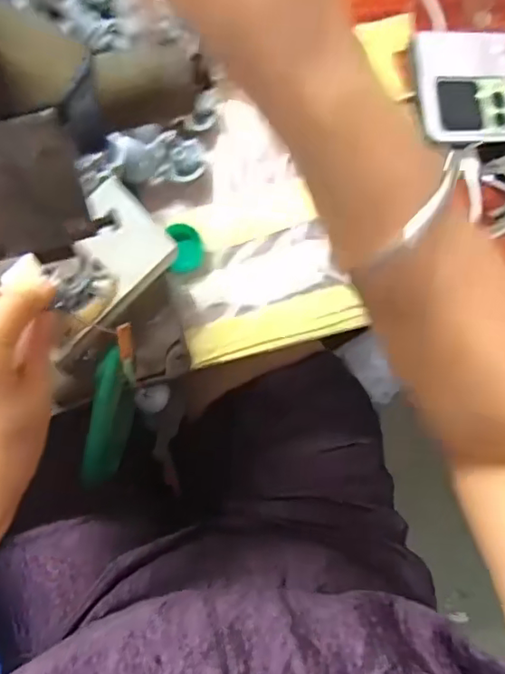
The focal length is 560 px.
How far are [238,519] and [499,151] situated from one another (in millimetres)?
367

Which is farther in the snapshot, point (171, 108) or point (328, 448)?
point (328, 448)

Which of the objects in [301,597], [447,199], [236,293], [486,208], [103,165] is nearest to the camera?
[447,199]

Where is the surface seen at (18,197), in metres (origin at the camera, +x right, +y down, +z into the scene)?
(-0.087, -0.051, 0.216)

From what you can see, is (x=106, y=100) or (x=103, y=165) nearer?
(x=106, y=100)

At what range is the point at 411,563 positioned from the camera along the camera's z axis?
49.4cm

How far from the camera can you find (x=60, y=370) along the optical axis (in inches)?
13.99

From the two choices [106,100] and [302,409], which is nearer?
[106,100]

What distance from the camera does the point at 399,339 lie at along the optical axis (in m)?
0.255

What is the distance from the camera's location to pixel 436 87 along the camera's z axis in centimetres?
44.9

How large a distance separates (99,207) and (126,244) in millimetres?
28

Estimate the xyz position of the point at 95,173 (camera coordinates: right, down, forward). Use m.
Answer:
(-0.101, -0.103, 0.375)

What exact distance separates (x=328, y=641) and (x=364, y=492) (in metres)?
0.267

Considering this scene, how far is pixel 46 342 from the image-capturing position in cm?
31.6

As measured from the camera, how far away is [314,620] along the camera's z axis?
0.773 feet

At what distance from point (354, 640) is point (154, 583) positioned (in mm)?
234

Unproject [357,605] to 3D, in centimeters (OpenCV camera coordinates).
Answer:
(4.8, 12.1, 24.4)

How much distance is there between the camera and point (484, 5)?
0.497 meters

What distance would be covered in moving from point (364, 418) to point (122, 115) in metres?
0.329

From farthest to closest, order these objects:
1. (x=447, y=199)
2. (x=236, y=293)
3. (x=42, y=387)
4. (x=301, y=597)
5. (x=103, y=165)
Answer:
(x=236, y=293)
(x=103, y=165)
(x=42, y=387)
(x=301, y=597)
(x=447, y=199)

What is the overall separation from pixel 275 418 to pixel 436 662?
0.898 ft

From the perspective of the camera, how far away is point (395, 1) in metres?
0.499

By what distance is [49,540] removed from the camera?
0.458 meters
